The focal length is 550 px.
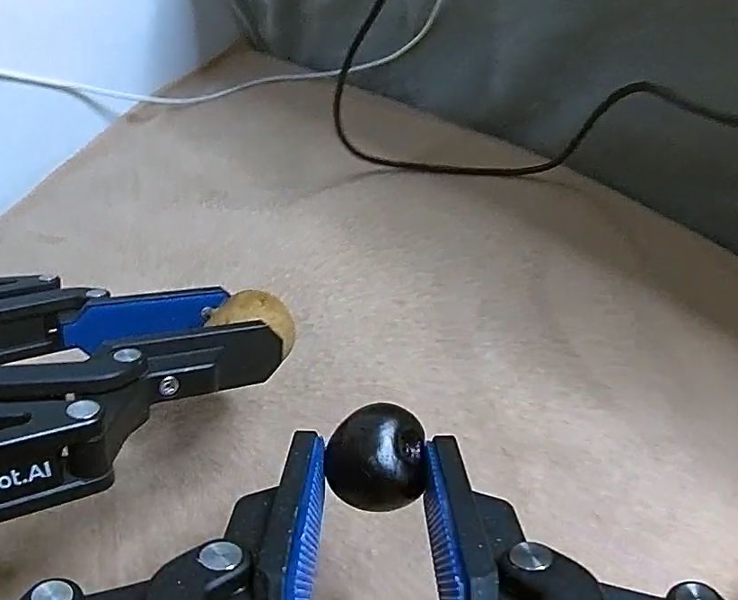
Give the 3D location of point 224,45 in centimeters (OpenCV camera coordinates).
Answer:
(-11.4, -20.3, 39.9)

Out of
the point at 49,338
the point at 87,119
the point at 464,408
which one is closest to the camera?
the point at 49,338

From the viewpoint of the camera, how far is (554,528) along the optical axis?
0.517 ft

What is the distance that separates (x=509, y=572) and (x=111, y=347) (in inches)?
4.22

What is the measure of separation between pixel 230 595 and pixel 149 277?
0.212m

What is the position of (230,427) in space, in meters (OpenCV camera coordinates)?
(-0.052, 0.047, 0.199)

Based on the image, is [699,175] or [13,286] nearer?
[13,286]

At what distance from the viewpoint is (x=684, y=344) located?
0.192 meters

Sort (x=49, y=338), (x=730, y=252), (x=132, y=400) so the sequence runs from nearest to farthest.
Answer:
(x=132, y=400) < (x=49, y=338) < (x=730, y=252)

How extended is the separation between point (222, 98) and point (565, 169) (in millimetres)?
239

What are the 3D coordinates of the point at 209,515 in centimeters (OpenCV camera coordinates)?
(-5.5, 7.5, 17.7)

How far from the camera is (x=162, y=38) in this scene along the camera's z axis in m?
0.358

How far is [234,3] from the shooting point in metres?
0.368

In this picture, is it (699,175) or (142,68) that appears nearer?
(699,175)

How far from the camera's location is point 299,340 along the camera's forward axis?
0.221m

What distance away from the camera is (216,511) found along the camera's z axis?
0.584 ft

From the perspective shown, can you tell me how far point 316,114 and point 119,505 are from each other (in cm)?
25.0

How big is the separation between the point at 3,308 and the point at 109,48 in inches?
10.64

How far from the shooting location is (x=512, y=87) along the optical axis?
0.864 ft

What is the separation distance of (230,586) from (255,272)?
0.188 meters

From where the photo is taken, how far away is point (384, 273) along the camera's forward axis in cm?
23.8

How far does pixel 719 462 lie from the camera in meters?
0.160

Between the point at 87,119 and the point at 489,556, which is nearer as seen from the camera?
the point at 489,556
